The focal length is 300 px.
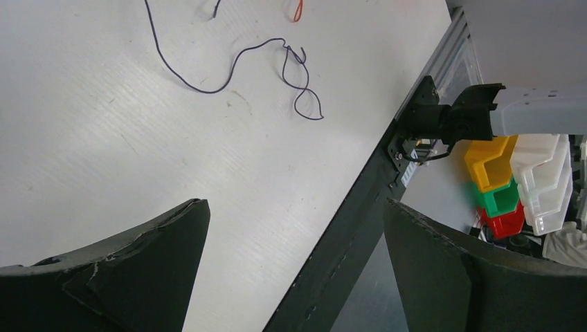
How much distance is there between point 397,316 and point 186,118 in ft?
1.946

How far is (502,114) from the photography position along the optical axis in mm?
436

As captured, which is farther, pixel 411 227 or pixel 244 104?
pixel 244 104

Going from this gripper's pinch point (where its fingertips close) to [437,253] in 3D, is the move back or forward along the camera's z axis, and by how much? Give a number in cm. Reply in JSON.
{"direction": "back", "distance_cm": 5.8}

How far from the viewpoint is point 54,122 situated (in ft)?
0.767

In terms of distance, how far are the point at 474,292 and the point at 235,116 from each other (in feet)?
0.980

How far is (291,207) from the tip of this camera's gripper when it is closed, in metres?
0.255

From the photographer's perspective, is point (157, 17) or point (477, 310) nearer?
point (477, 310)

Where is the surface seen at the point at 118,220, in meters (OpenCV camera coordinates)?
(-0.163, 0.046, 0.272)

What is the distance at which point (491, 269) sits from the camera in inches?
2.60

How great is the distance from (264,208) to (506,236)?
0.890m

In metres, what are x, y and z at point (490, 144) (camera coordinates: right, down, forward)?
(0.471, -0.060, 0.727)

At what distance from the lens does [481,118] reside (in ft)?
1.496

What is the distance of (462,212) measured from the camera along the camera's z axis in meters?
0.789

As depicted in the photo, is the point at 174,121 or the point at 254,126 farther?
the point at 254,126

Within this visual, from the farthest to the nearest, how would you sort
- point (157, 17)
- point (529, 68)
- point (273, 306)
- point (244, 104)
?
1. point (529, 68)
2. point (273, 306)
3. point (244, 104)
4. point (157, 17)

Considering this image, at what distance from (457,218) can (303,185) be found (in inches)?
21.89

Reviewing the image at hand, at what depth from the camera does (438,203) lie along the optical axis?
0.694 meters

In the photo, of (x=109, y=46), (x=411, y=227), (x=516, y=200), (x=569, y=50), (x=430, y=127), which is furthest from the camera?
(x=516, y=200)

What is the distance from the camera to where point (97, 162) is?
0.255 m

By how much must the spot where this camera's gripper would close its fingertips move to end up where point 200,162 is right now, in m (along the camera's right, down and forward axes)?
(-0.100, -0.025, 0.165)

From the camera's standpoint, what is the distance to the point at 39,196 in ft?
0.766

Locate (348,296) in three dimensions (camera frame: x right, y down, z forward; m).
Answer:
(0.087, 0.217, 0.512)

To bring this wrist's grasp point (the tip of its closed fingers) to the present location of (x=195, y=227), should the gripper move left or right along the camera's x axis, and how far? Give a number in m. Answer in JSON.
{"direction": "left", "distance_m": 0.043}

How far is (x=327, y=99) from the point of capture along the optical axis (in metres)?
0.421

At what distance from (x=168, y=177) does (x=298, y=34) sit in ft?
0.765

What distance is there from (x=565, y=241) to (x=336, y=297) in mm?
3028
